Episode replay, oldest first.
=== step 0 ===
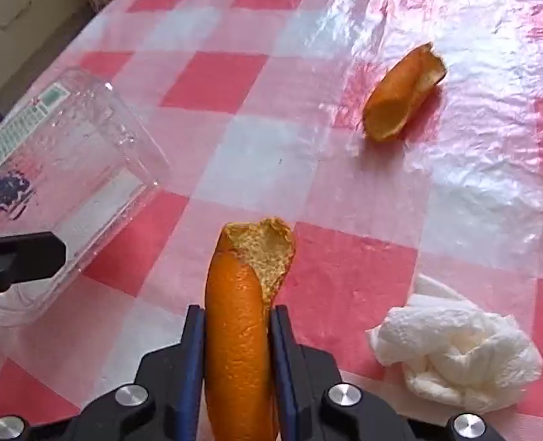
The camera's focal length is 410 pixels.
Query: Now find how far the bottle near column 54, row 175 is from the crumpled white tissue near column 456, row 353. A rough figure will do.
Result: 15 centimeters
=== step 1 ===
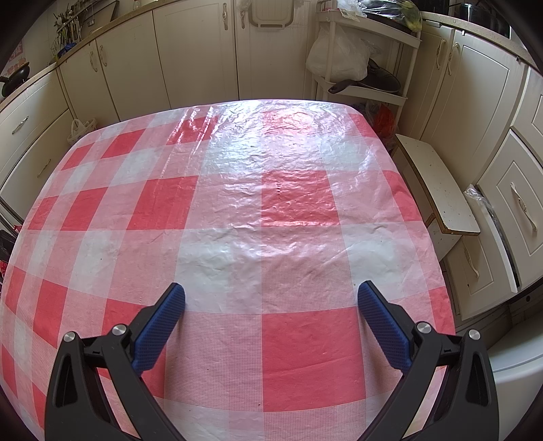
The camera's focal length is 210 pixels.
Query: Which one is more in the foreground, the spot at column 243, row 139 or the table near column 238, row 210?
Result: The table near column 238, row 210
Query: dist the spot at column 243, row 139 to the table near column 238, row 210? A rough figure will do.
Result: 9 centimeters
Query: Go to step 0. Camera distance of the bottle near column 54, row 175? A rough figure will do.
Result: 13 centimeters
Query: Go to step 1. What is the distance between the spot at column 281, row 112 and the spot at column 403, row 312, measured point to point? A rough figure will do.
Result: 24 centimeters
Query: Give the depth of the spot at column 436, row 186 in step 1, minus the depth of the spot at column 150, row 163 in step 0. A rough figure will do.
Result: 27 centimeters
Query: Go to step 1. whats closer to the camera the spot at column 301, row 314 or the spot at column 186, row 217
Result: The spot at column 301, row 314
